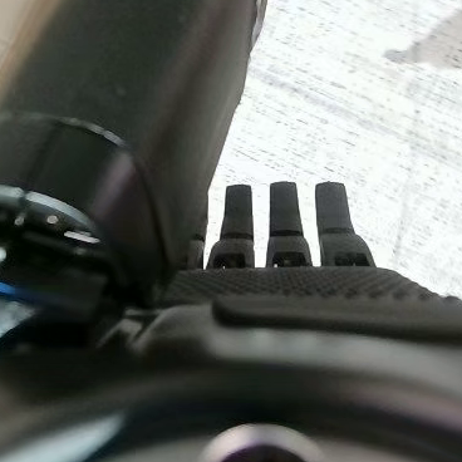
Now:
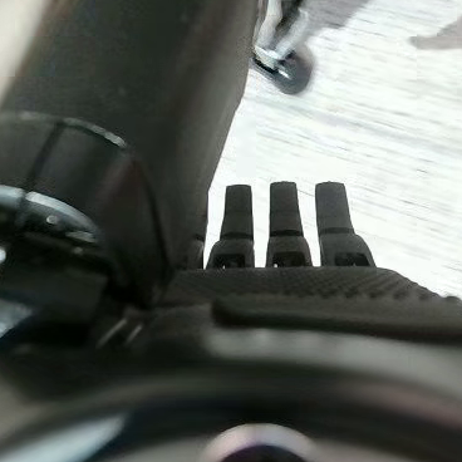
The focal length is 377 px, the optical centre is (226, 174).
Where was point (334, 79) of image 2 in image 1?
[280, 41]
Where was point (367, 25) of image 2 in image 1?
out of view
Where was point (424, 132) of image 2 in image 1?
[354, 106]
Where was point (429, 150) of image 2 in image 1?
[356, 123]
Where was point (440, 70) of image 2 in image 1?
[376, 49]
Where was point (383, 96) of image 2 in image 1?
[322, 65]
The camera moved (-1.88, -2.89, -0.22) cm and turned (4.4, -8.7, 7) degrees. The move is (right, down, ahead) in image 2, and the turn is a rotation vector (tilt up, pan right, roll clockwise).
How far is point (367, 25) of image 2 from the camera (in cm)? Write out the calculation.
Same point in image 1: out of view, so can't triangulate
Depth ≈ 60.8 cm
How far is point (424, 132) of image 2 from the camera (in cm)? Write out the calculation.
Same point in image 1: (354, 106)
Lens distortion: small
Without the rotation = (354, 106) rotated by (-4.4, 8.7, -7) degrees = (411, 113)
Shift in y = 113 − 132 = -19 px
Pixels from centre = 113 − 174 = -61 px
Depth = (focal length × move down − pixels from centre × move ahead) ÷ shift = (377 × (-2.89) − (-61) × (-0.22)) ÷ (-19) = (-1089.53 − 13.42) ÷ (-19) = -1102.95 ÷ (-19) = 58.1 cm
